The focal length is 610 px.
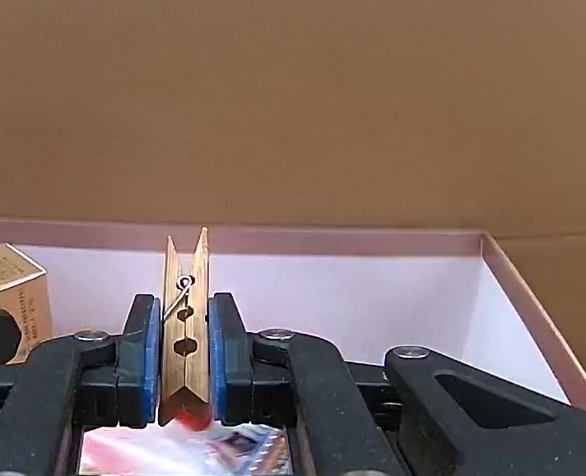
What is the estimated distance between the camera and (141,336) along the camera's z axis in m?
0.110

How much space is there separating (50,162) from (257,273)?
0.125m

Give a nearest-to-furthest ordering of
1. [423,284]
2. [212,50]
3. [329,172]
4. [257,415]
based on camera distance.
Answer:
[257,415] < [212,50] < [329,172] < [423,284]

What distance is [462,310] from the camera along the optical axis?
34.8cm

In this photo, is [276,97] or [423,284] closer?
[276,97]

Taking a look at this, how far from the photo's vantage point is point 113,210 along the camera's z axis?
1.033ft

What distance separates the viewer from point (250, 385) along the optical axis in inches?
3.87

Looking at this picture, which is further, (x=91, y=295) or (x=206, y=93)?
(x=91, y=295)

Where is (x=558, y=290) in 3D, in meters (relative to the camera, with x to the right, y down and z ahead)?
(0.169, 0.037, 0.364)

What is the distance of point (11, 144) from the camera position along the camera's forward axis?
11.59 inches

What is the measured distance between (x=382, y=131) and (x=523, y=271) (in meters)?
0.129

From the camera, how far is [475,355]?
13.31 inches

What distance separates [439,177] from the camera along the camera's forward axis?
32.0cm

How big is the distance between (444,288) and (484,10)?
0.152m

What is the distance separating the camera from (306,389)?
8.5 cm

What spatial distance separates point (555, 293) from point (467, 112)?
0.139m

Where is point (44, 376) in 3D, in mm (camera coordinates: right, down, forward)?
(-35, 21, 82)

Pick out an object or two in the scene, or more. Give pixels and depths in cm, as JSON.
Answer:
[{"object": "wooden clothespin", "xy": [187, 328], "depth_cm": 12.4}]
